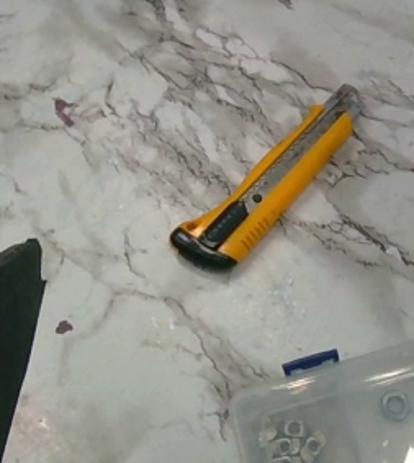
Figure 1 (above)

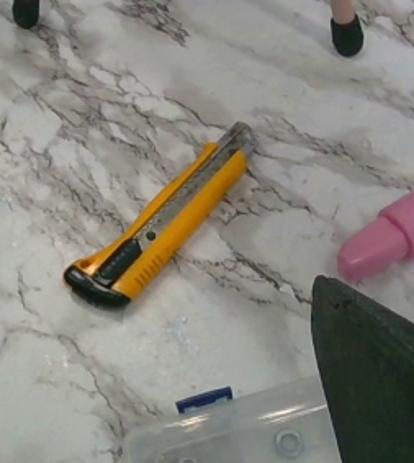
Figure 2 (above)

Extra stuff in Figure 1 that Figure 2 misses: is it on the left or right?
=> left
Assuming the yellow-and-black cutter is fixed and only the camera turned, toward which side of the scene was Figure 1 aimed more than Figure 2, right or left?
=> left
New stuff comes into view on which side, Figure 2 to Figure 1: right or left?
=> left
